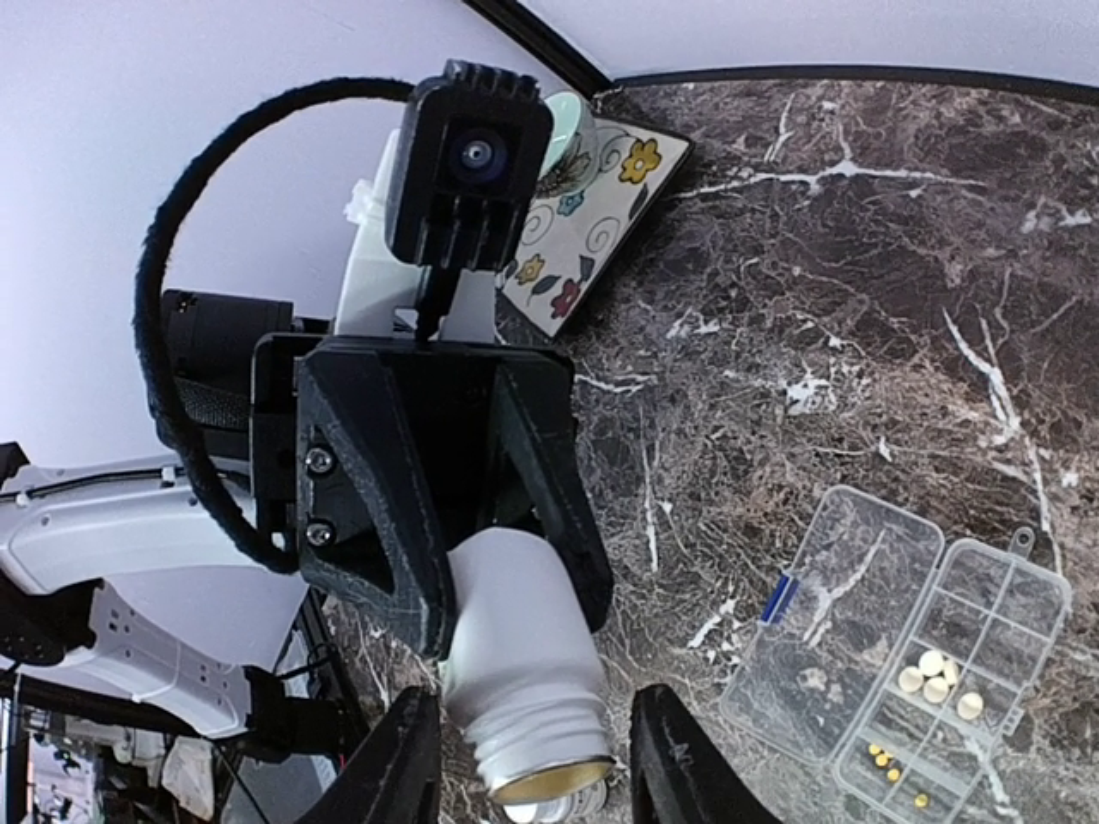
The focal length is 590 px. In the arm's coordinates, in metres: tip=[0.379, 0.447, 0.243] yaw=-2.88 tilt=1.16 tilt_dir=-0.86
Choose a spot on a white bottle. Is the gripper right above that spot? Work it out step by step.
White bottle: pixel (524, 668)
Where the gripper would land: (535, 712)
Offset right in the image ≈ 0.006 m
Offset up in the image ≈ 0.007 m
Image right, in the arm's axes = (cos(yaw), sin(yaw)) = (cos(-2.88), sin(-2.88)) = (-0.966, -0.259)
Image up, in the arm's axes = (-sin(yaw), cos(yaw)) = (0.259, -0.966)
Move = offset right · image right + offset up · image up = 0.006 · (-0.966, -0.259) + 0.007 · (0.259, -0.966) = (-0.004, -0.008) m
Target = tip + move = (0.379, 0.447) + (-0.004, -0.008) = (0.375, 0.439) m
Distance to move = √((-0.004)² + (-0.008)²) = 0.009 m
Lined up (within 0.02 m)? 0.009 < 0.02, so yes
